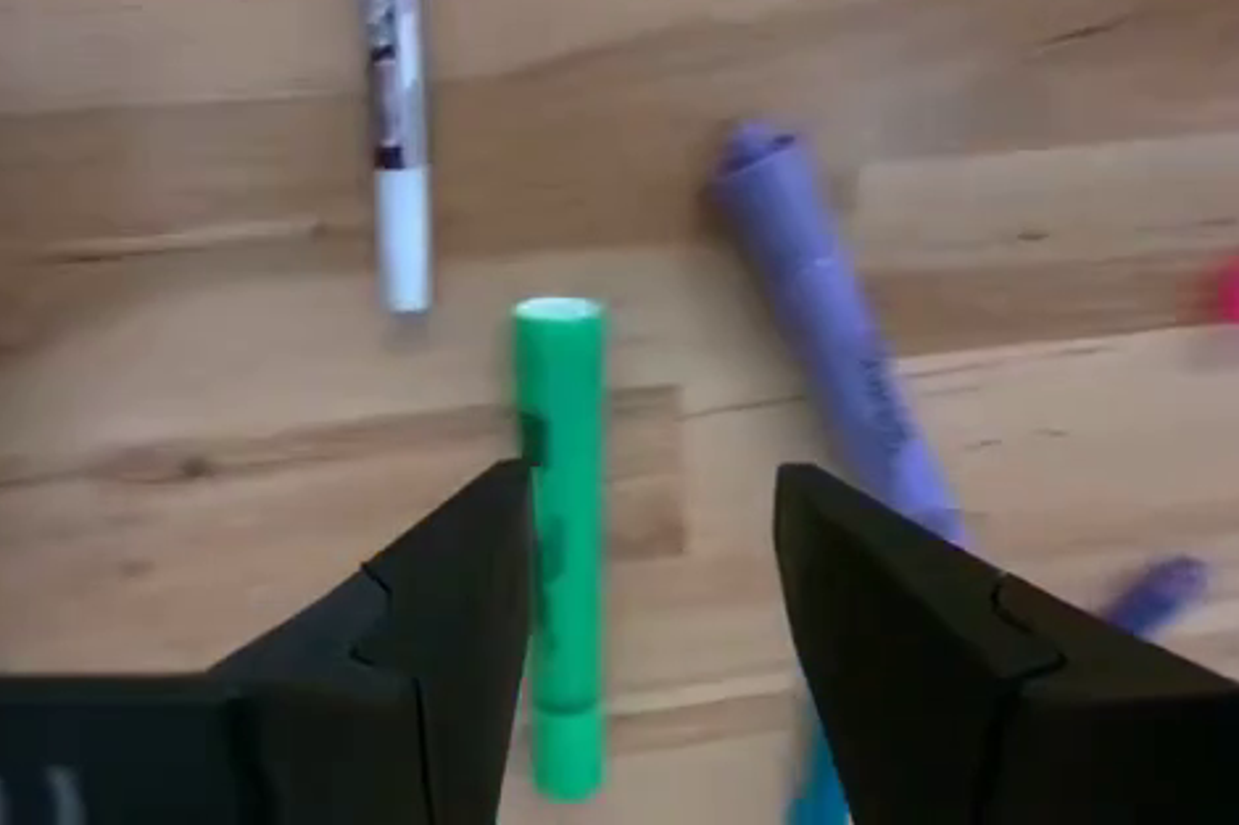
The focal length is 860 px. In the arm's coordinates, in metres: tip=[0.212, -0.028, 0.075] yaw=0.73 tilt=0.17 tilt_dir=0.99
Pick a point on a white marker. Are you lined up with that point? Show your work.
White marker: pixel (394, 98)
Where the gripper would land: (587, 355)
Offset right in the image ≈ -0.035 m
Offset up in the image ≈ 0.050 m
Image right, in the arm's axes = (cos(yaw), sin(yaw)) = (cos(0.73), sin(0.73)) = (0.745, 0.667)
Image up, in the arm's axes = (-sin(yaw), cos(yaw)) = (-0.667, 0.745)
Move = offset right × image right + offset up × image up = -0.035 × (0.745, 0.667) + 0.050 × (-0.667, 0.745) = (-0.059, 0.014) m
Target = tip + move = (0.212, -0.028) + (-0.059, 0.014) = (0.153, -0.014) m
Length of the move = √((-0.059)² + 0.014²) = 0.061 m
Lined up (within 0.02 m)? 0.061 ≥ 0.02, so no
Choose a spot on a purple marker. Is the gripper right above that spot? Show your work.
Purple marker: pixel (836, 365)
Where the gripper would land: (587, 355)
Offset right in the image ≈ 0.052 m
Offset up in the image ≈ -0.003 m
Image right, in the arm's axes = (cos(yaw), sin(yaw)) = (cos(0.73), sin(0.73)) = (0.745, 0.667)
Image up, in the arm's axes = (-sin(yaw), cos(yaw)) = (-0.667, 0.745)
Move = offset right × image right + offset up × image up = 0.052 × (0.745, 0.667) + (-0.003) × (-0.667, 0.745) = (0.041, 0.032) m
Target = tip + move = (0.212, -0.028) + (0.041, 0.032) = (0.253, 0.004) m
Length of the move = √(0.041² + 0.032²) = 0.052 m
Lined up (within 0.02 m)? 0.052 ≥ 0.02, so no
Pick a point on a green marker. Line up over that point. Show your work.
Green marker: pixel (554, 523)
Where the gripper would land: (587, 355)
Offset right in the image ≈ -0.007 m
Offset up in the image ≈ -0.037 m
Image right, in the arm's axes = (cos(yaw), sin(yaw)) = (cos(0.73), sin(0.73)) = (0.745, 0.667)
Image up, in the arm's axes = (-sin(yaw), cos(yaw)) = (-0.667, 0.745)
Move = offset right × image right + offset up × image up = -0.007 × (0.745, 0.667) + (-0.037) × (-0.667, 0.745) = (0.019, -0.032) m
Target = tip + move = (0.212, -0.028) + (0.019, -0.032) = (0.231, -0.060) m
Length of the move = √(0.019² + (-0.032)²) = 0.037 m
Lined up before the move (within 0.02 m)? 0.037 ≥ 0.02, so no
